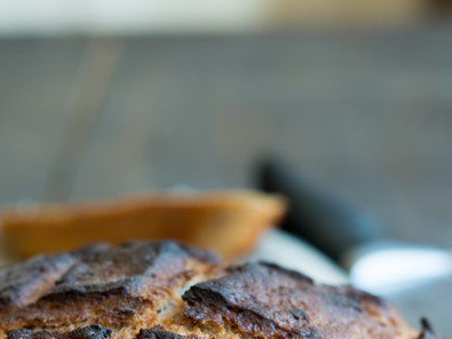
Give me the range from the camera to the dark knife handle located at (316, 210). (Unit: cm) About 90.2 cm.
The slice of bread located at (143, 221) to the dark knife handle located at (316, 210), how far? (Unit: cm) About 9.3 cm.
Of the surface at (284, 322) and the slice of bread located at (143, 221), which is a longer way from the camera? The slice of bread located at (143, 221).
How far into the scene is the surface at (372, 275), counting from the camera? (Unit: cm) About 84.5 cm.
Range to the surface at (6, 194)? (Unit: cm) About 104.2 cm.
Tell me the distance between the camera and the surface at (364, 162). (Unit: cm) About 108.2 cm.
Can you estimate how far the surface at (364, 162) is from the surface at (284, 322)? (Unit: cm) About 43.5 cm.
